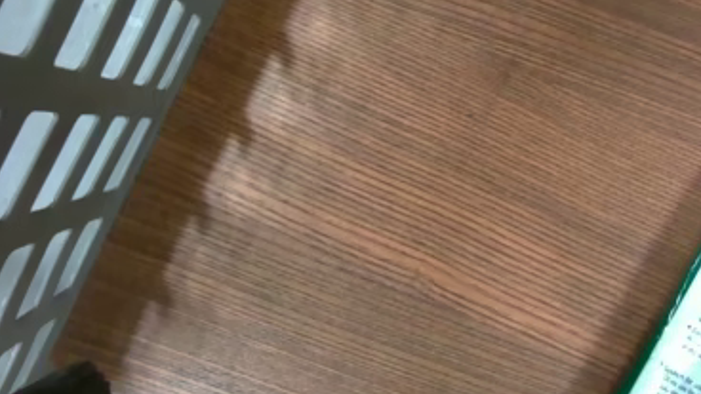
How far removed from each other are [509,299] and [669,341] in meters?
0.065

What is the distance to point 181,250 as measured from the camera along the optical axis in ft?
0.861

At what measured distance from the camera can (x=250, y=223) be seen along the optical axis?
259 mm

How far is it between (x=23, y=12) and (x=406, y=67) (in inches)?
5.83

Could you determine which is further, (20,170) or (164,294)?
(164,294)

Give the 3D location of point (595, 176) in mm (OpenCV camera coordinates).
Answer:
(100, -8, 242)

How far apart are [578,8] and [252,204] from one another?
0.155m

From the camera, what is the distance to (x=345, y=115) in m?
0.252

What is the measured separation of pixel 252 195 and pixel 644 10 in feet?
0.581

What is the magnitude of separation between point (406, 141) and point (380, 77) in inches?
1.11

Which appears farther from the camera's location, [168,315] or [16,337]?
[168,315]

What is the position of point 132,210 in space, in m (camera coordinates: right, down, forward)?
(-0.086, 0.005, 0.264)

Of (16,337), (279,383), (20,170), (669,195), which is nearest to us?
(20,170)

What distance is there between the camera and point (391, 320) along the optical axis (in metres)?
0.255

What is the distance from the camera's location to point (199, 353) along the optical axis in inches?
10.39

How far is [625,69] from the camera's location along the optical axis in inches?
9.39

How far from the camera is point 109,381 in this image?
0.881 ft

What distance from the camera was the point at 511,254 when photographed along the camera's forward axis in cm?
24.8

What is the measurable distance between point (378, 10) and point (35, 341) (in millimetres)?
176

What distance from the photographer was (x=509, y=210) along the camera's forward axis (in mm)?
247

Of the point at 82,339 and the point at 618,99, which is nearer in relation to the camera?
the point at 618,99

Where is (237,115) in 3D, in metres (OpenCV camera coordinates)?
(-0.045, -0.033, 0.257)

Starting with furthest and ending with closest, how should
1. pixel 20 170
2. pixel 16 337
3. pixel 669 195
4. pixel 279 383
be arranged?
pixel 279 383
pixel 669 195
pixel 16 337
pixel 20 170
